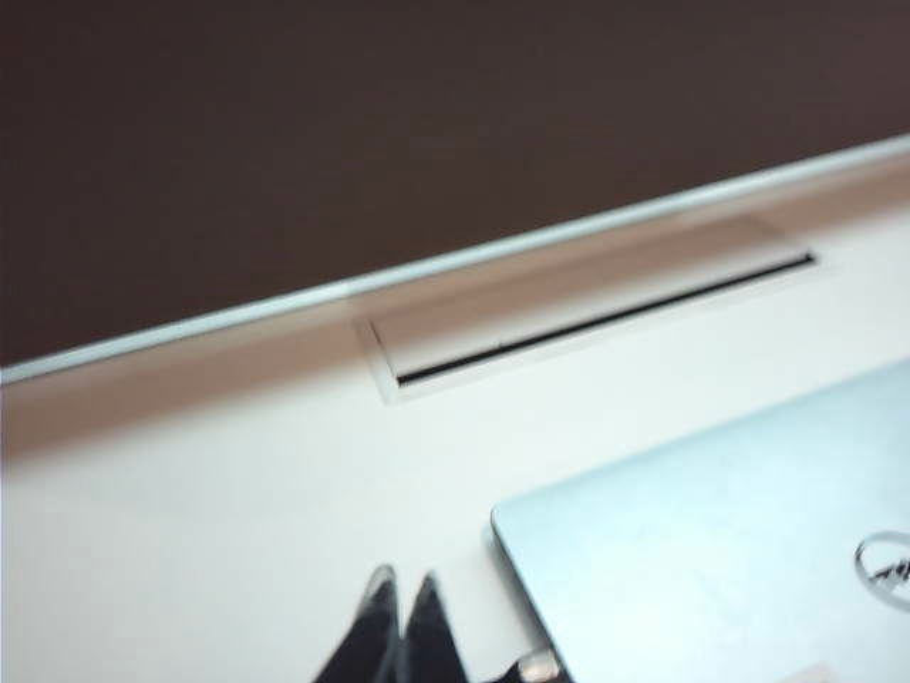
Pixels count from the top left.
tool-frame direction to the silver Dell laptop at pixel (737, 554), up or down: down
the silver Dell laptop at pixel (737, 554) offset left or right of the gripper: 5 in right
